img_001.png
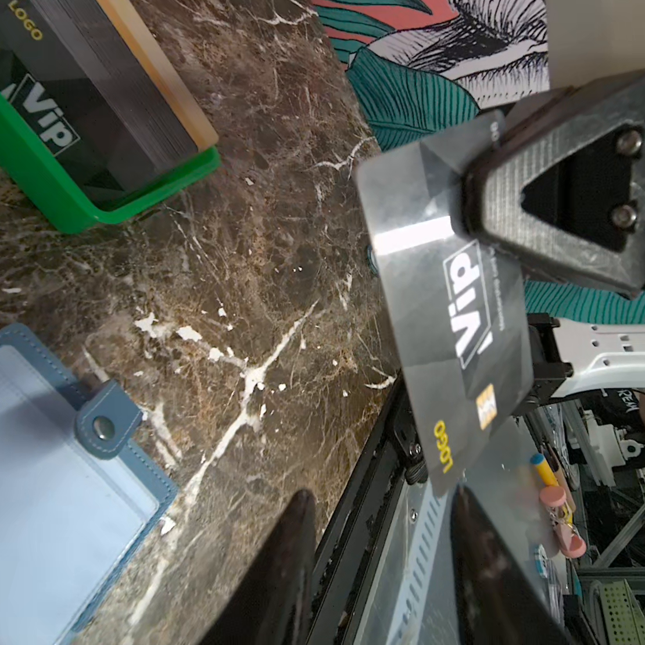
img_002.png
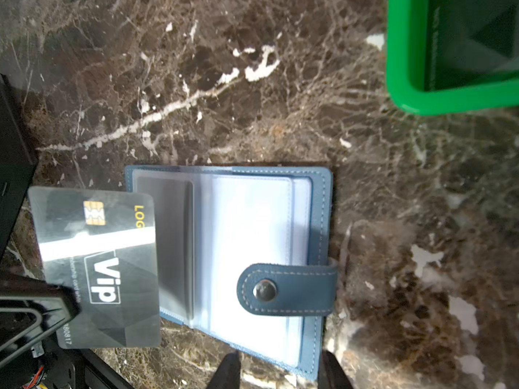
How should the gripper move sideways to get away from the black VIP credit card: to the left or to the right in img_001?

left

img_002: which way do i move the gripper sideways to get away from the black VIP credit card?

right

